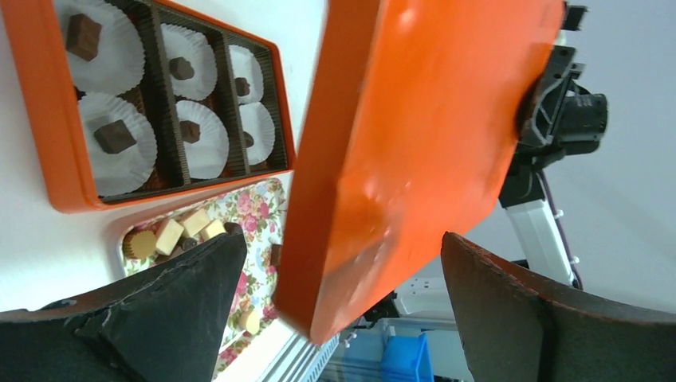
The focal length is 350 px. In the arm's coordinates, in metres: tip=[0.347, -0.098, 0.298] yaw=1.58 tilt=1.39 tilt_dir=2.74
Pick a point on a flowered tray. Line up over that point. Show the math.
Flowered tray: pixel (252, 206)
Where the gripper would land: (339, 236)
Offset right in the picture ≈ 0.277 m, after correcting for the viewing angle (in raw pixels, the point is left of the landing spot)
Offset up in the picture ≈ 0.092 m
Picture right, in the arm's axes = (cos(yaw), sin(yaw)) = (cos(1.58), sin(1.58)) = (-0.009, 1.000)
Picture up, in the arm's axes = (-sin(yaw), cos(yaw)) = (-1.000, -0.009)
Move = offset right × picture right + offset up × picture up = 0.277 × (-0.009, 1.000) + 0.092 × (-1.000, -0.009) = (-0.094, 0.276) m
Goal = tip + move = (0.347, -0.098) + (-0.094, 0.276) = (0.253, 0.178) m
Distance to move = √((-0.094)² + 0.276²) = 0.292 m
Lined up to begin with (within 0.02 m)? 0.292 ≥ 0.02, so no
